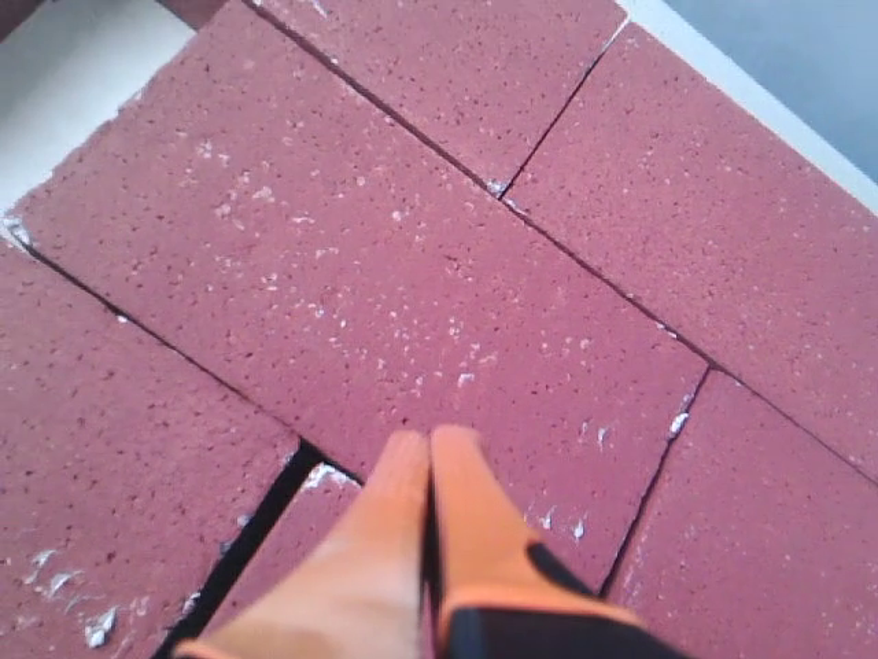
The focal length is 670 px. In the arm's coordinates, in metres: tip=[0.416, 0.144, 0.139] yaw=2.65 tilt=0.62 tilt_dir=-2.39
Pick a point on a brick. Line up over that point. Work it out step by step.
Brick: at (656, 179)
Spot straight below the gripper: (350, 467)
Gap right in the image ≈ 0.127 m
Gap up in the image ≈ 0.123 m
Image right, in the arm's axes = (cos(yaw), sin(yaw)) = (cos(2.65), sin(2.65)) = (-0.882, 0.472)
Image up, in the arm's axes = (-sin(yaw), cos(yaw)) = (-0.472, -0.882)
Move = gap right * image right + gap up * image up = 0.127 * (-0.882, 0.472) + 0.123 * (-0.472, -0.882) = (-0.170, -0.049) m
Goal = tip + move = (0.416, 0.144) + (-0.170, -0.049) = (0.246, 0.095) m
Length of the move = sqrt((-0.170)^2 + (-0.049)^2) = 0.177 m
Lined up before moving (within 0.02 m)? 0.177 >= 0.02, so no
